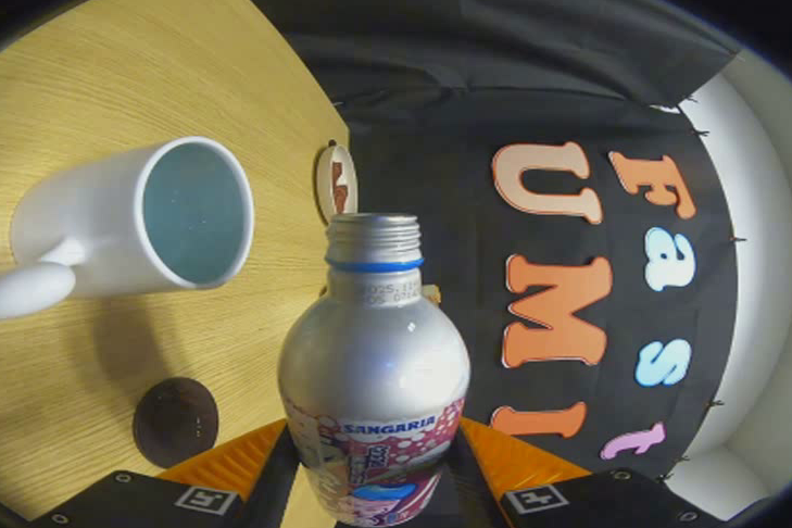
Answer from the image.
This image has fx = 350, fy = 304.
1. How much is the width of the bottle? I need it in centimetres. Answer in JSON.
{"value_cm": 6.2}
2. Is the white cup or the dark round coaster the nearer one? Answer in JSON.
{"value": "white cup"}
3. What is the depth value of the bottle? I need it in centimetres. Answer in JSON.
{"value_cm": 9.8}
